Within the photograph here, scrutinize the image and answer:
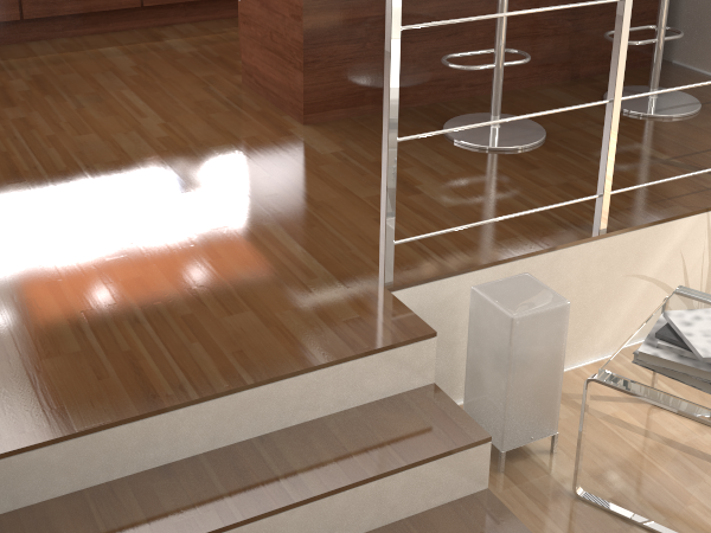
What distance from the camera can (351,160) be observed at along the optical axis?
369cm

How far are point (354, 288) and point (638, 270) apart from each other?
1010 millimetres

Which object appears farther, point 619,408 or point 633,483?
point 619,408

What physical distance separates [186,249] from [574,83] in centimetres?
221

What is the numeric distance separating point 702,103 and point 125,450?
9.73 ft

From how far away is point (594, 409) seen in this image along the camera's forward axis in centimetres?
317

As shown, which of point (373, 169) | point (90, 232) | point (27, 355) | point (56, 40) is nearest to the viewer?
point (27, 355)

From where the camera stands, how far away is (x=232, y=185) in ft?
11.4

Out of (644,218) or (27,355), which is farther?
(644,218)

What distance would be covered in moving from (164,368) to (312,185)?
1161 mm

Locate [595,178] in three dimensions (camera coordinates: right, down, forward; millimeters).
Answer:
(820, -305, 3575)

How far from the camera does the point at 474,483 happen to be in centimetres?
258

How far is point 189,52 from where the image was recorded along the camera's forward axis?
4895 mm

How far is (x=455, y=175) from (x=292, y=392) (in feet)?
4.34

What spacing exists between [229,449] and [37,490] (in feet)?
1.44

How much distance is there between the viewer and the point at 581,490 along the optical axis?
2820 millimetres

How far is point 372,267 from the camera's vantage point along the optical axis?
2.97m

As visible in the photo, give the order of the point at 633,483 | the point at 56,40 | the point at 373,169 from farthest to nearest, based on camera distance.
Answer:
the point at 56,40 > the point at 373,169 > the point at 633,483

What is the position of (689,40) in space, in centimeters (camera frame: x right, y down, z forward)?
(152, -103, 472)

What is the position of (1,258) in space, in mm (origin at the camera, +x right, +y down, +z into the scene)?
(-1020, -22, 2969)

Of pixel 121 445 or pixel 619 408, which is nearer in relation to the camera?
pixel 121 445

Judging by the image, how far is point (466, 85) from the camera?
431 cm

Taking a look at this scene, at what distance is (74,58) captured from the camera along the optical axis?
4.78 m
